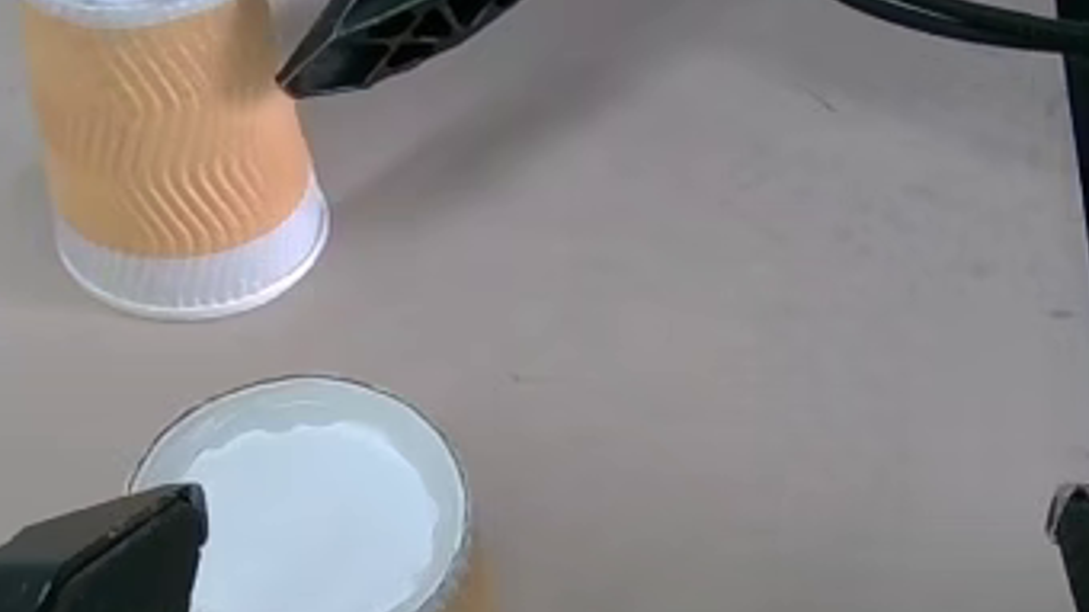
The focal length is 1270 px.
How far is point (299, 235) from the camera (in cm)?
32.5
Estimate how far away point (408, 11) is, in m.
0.272
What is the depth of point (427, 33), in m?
0.281
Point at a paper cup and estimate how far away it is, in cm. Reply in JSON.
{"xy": [187, 206], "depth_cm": 29.9}
